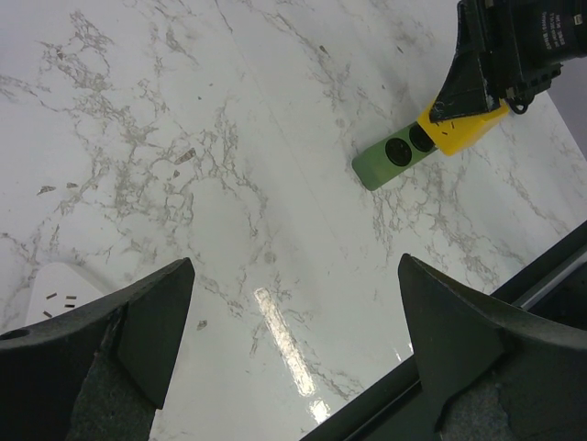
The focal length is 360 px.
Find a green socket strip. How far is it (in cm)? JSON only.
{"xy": [383, 161], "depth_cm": 42.0}
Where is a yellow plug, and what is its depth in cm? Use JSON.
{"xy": [453, 135], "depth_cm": 39.1}
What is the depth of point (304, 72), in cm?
44.9
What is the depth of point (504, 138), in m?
0.55
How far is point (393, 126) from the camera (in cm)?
47.8
